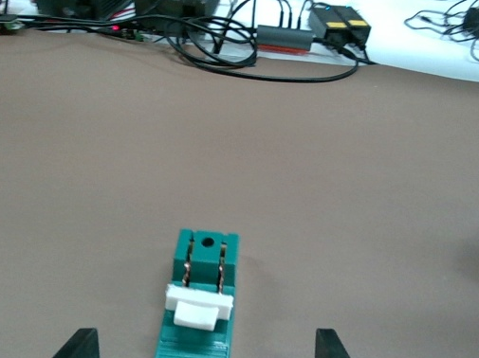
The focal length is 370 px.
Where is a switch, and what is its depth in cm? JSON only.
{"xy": [195, 325], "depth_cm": 20.1}
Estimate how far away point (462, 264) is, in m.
0.31
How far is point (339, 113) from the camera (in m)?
0.47
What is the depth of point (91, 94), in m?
0.46
